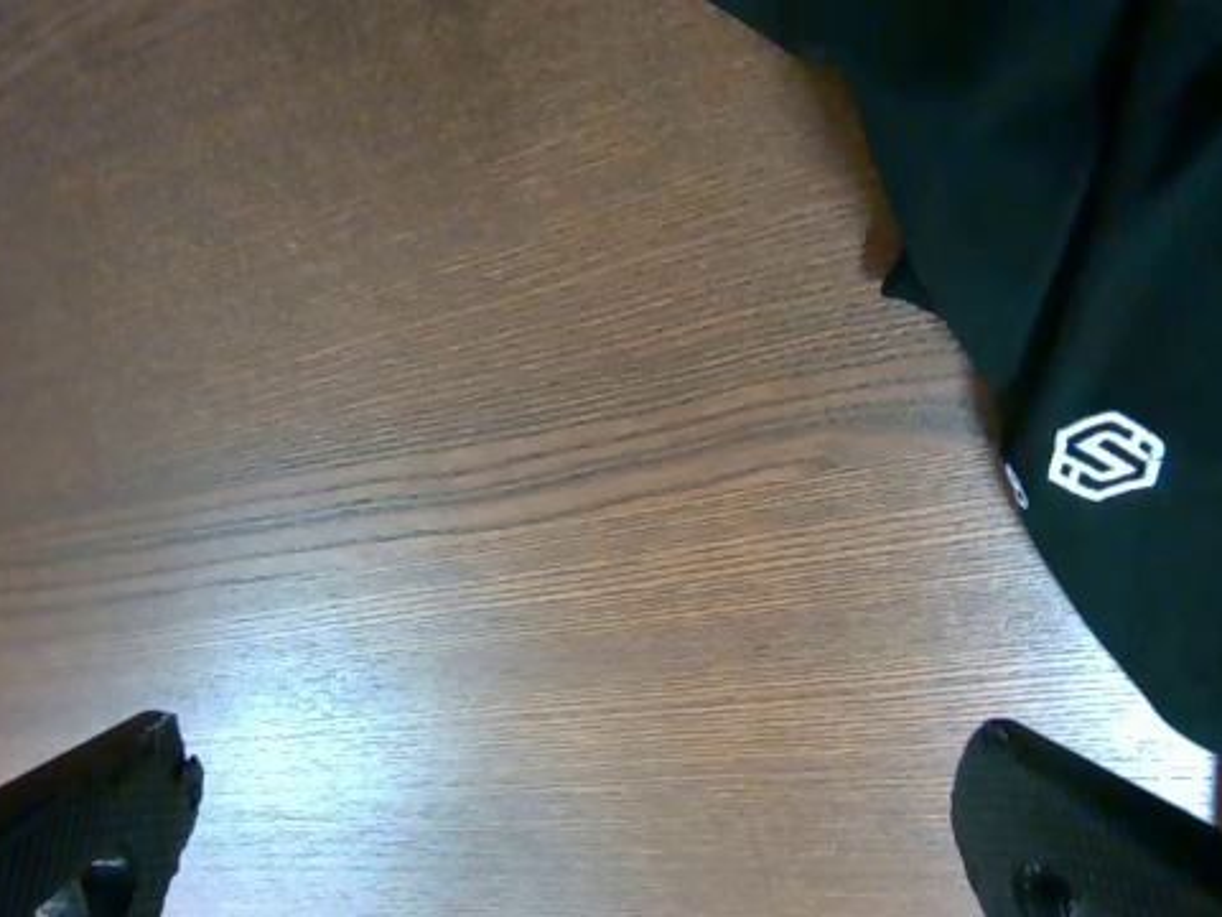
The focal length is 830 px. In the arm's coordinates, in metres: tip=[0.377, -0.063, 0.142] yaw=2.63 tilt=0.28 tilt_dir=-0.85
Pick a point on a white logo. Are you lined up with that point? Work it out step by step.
White logo: at (1108, 449)
Spot straight below the gripper: (719, 410)
Error right in the image ~ 0.092 m
Error up in the image ~ 0.004 m
Image right, in the arm's axes = (cos(yaw), sin(yaw)) = (cos(2.63), sin(2.63)) = (-0.872, 0.490)
Image up, in the arm's axes = (-sin(yaw), cos(yaw)) = (-0.490, -0.872)
Move = error right * image right + error up * image up = 0.092 * (-0.872, 0.490) + 0.004 * (-0.490, -0.872) = (-0.082, 0.042) m
Target = tip + move = (0.377, -0.063) + (-0.082, 0.042) = (0.295, -0.021) m
Distance to move = sqrt((-0.082)**2 + 0.042**2) = 0.092 m
Lined up (within 0.02 m)? 0.092 >= 0.02, so no
